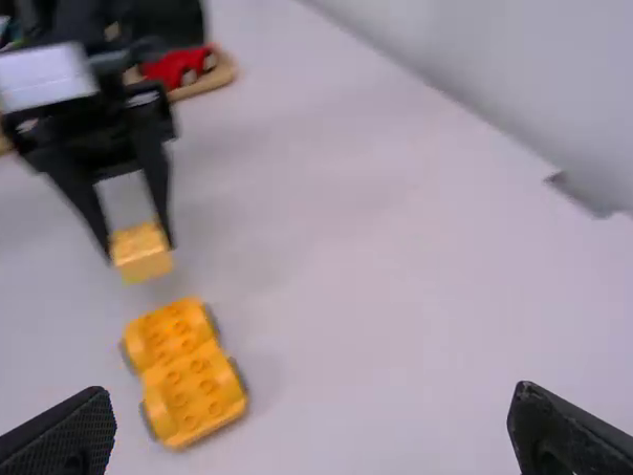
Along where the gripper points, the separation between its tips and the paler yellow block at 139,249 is 6.2 in.
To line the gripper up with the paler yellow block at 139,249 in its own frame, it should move 4.1 in left and 1.3 in down.
